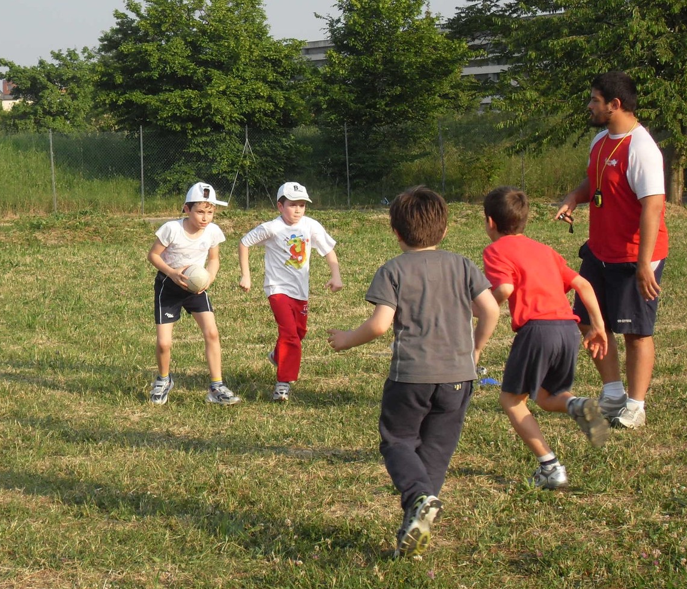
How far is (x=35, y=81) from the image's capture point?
49.1 metres

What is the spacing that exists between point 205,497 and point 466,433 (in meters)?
1.78

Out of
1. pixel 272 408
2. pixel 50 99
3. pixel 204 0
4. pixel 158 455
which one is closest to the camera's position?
pixel 158 455

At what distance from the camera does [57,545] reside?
12.2 feet

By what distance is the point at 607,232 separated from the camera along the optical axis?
5.36 meters

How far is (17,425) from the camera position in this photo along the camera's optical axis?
5.57m

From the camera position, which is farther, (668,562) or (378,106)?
(378,106)

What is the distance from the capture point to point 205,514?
410 centimetres

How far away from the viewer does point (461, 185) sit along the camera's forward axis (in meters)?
27.4

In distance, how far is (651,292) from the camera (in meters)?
5.13

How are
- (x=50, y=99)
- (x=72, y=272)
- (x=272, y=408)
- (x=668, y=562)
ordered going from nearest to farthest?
(x=668, y=562), (x=272, y=408), (x=72, y=272), (x=50, y=99)

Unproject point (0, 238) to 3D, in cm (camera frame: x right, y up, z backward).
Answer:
(-661, 107, -1603)

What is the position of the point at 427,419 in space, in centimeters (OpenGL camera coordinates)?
(38, -56, -371)

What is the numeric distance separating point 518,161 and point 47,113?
3177 centimetres

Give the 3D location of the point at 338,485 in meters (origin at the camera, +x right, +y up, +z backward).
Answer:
(-0.03, -1.02, -4.45)

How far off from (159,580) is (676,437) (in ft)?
10.7

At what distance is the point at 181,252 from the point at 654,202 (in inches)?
134

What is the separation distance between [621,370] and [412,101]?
21.8 meters

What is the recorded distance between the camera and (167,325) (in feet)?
20.8

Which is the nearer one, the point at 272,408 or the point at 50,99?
the point at 272,408

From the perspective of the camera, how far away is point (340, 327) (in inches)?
352

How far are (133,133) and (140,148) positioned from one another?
66.3 inches
